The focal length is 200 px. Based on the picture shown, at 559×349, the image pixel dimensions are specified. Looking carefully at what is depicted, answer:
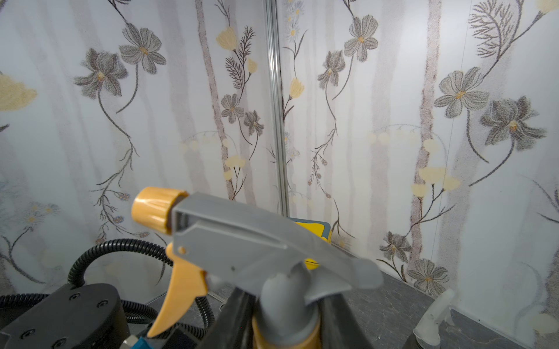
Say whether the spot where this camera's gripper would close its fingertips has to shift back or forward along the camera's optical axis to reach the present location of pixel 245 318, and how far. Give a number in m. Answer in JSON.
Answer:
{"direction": "back", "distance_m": 0.023}

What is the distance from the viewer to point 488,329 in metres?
0.454

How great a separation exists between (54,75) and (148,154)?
0.247 meters

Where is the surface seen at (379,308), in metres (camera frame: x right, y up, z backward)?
(0.254, -0.345, -0.524)

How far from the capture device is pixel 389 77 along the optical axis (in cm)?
54.4

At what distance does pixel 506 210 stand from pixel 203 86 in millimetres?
858

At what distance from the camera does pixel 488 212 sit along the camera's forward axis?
0.445 meters

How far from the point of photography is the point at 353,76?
2.025 feet

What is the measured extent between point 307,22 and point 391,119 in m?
0.441

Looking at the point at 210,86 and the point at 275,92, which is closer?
the point at 210,86

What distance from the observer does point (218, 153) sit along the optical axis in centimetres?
73.4

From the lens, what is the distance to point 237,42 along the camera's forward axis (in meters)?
0.720

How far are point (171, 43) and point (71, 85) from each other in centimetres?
26.9

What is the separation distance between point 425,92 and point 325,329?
23.20 inches

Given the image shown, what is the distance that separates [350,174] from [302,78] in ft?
1.275

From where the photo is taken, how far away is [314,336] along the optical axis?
7.4 cm

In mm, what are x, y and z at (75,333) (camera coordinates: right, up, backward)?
(-145, -107, -138)

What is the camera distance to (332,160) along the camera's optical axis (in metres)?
0.731

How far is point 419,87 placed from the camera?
0.499 m

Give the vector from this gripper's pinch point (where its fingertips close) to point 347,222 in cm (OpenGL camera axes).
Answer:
(23.9, -13.4, -63.9)

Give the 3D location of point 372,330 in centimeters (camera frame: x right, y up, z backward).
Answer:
(21.4, -36.3, -47.7)

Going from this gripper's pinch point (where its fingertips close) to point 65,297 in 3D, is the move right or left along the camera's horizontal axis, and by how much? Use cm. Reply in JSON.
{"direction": "left", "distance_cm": 17.5}

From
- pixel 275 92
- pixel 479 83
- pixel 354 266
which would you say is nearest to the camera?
pixel 354 266

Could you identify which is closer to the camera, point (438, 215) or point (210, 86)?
point (438, 215)

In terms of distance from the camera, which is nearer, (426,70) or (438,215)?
(426,70)

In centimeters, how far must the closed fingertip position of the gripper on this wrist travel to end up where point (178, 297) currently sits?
5.7

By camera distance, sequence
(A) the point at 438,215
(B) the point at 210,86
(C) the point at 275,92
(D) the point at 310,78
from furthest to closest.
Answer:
(C) the point at 275,92, (D) the point at 310,78, (B) the point at 210,86, (A) the point at 438,215
